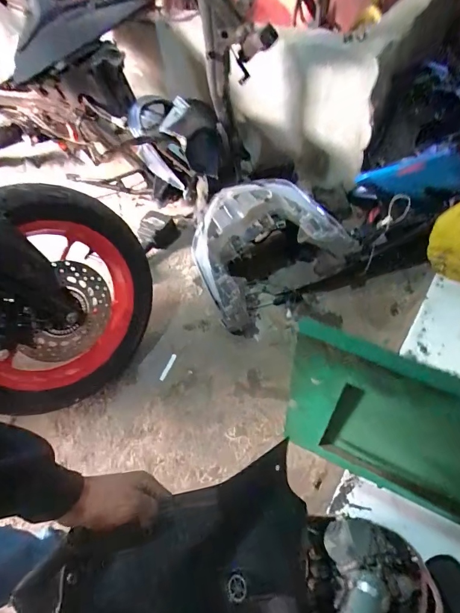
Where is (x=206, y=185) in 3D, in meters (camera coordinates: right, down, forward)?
(-0.069, -0.363, 1.088)

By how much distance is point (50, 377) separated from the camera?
32.05 inches

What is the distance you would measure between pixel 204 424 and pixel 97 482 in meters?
0.511

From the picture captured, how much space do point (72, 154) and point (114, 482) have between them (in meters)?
1.536

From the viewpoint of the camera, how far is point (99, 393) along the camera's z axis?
0.921 metres

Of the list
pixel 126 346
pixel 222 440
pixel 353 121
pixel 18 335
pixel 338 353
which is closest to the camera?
pixel 338 353

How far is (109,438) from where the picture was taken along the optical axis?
88.5 cm

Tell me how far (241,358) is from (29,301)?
1.695 feet

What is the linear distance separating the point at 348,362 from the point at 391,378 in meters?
0.039

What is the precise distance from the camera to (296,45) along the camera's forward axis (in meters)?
0.958

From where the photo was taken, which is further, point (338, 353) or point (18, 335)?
point (18, 335)

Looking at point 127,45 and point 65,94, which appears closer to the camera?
point 65,94

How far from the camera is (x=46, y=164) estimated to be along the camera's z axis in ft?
5.167

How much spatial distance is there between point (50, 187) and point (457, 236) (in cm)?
90.4

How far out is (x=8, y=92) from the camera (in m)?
1.075

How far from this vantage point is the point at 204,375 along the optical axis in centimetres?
96.5

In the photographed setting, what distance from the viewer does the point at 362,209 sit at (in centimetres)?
114.6

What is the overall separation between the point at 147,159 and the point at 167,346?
2.004 ft

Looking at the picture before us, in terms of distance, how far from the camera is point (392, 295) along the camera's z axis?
102.3 centimetres

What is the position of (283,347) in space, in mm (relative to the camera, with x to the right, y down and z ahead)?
(139, 108, 950)

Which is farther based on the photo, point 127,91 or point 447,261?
point 127,91

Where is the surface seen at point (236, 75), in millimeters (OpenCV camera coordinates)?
(19, -634, 999)

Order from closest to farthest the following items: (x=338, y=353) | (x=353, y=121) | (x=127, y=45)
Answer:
(x=338, y=353)
(x=353, y=121)
(x=127, y=45)
